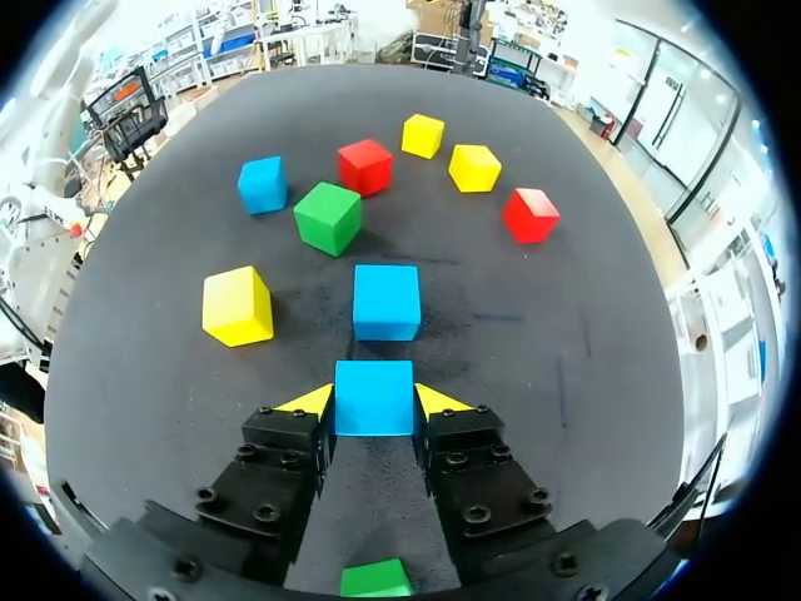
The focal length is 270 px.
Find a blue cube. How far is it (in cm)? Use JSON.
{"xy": [384, 288], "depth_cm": 12.3}
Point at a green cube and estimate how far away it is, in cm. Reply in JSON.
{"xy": [329, 212], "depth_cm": 14.4}
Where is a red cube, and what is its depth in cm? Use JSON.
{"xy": [366, 162], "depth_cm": 16.9}
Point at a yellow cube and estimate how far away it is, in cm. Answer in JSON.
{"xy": [238, 309], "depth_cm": 11.2}
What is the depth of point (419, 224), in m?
0.182
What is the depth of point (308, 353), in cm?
13.5
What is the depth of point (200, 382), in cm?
12.0
